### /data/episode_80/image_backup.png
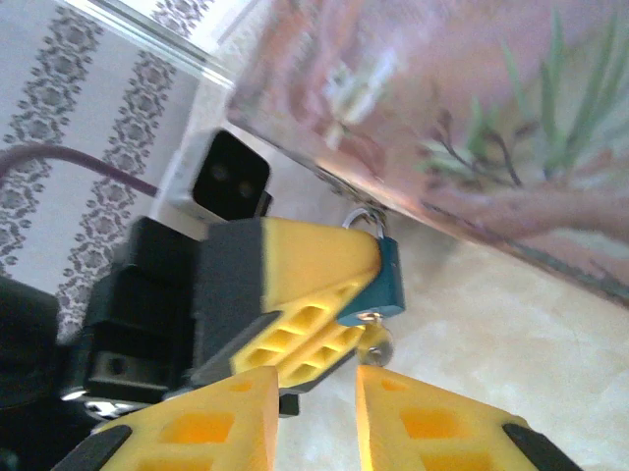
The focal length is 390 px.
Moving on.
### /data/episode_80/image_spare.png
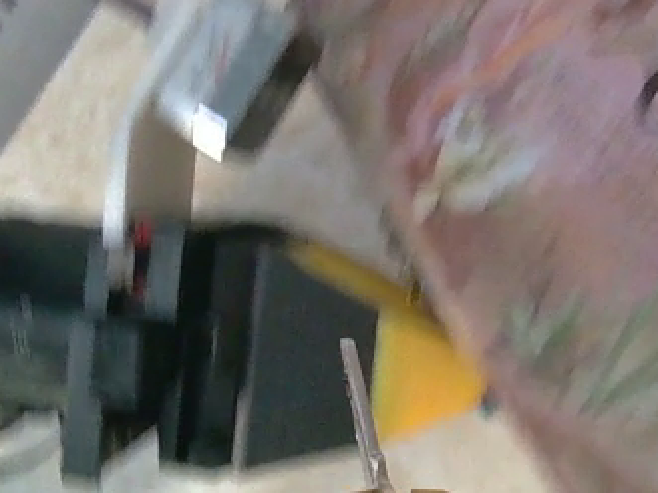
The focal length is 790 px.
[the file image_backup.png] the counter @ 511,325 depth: 14.5 cm
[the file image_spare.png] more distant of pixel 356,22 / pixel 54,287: pixel 356,22
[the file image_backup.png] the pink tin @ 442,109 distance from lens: 8.8 cm
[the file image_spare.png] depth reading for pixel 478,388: 20.9 cm
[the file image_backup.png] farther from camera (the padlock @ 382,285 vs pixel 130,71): pixel 130,71
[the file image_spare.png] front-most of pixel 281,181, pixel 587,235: pixel 587,235
